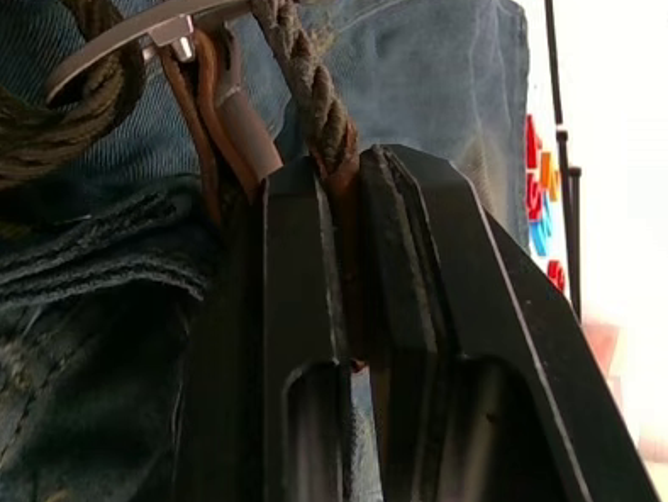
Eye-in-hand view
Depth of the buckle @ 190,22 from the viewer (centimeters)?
The camera is 8.7 centimeters from the buckle @ 190,22.
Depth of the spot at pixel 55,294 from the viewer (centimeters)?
The camera is 9.5 centimeters from the spot at pixel 55,294.
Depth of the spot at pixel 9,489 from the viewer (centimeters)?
The camera is 10.3 centimeters from the spot at pixel 9,489.
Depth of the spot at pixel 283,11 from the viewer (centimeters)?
The camera is 8.4 centimeters from the spot at pixel 283,11.
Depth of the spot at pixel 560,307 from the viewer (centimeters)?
The camera is 6.6 centimeters from the spot at pixel 560,307.
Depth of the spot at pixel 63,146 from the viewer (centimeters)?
The camera is 9.5 centimeters from the spot at pixel 63,146.
